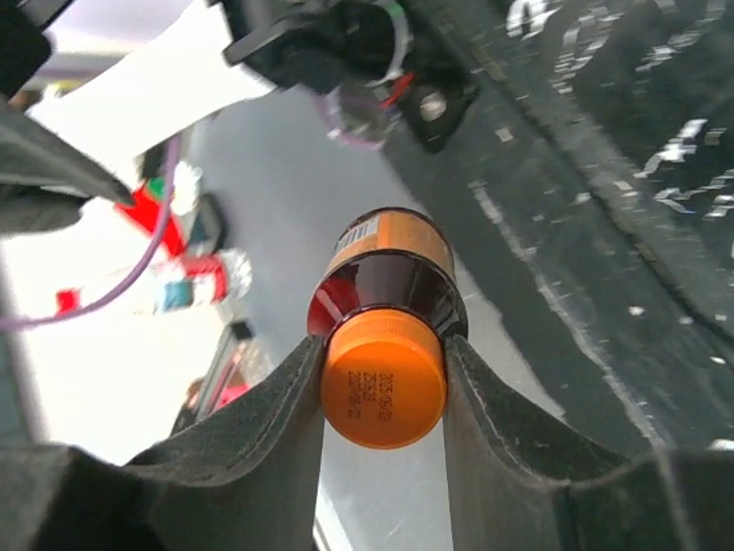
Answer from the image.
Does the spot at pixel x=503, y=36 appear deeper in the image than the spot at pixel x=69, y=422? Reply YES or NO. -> NO
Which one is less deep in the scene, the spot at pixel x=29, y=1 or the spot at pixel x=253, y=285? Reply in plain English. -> The spot at pixel x=29, y=1 is closest.
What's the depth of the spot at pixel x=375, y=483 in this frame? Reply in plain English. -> The depth is 24.2 inches.
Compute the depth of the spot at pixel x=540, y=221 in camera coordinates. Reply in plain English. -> Around 15.4 inches.
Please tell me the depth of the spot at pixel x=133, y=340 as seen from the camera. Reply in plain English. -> That's 95.4 inches.
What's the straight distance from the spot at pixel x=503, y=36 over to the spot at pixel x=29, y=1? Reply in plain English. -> Just about 11.4 inches.
